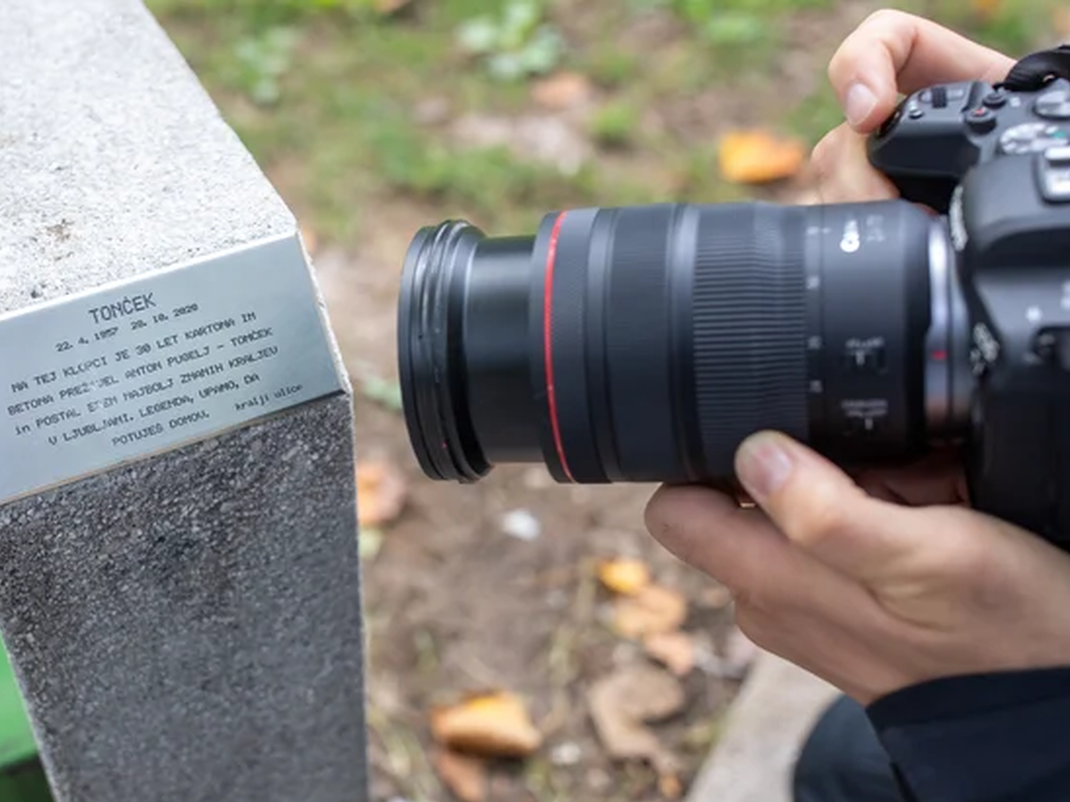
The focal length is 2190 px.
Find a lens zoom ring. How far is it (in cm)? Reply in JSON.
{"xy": [641, 344], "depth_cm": 74.1}
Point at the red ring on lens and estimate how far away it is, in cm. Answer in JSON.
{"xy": [551, 342], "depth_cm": 74.9}
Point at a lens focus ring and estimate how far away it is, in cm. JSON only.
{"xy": [748, 326], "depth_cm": 73.2}
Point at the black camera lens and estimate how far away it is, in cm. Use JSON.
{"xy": [680, 338], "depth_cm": 73.8}
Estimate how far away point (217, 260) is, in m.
0.746
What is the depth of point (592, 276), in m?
0.750
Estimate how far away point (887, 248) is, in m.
0.725
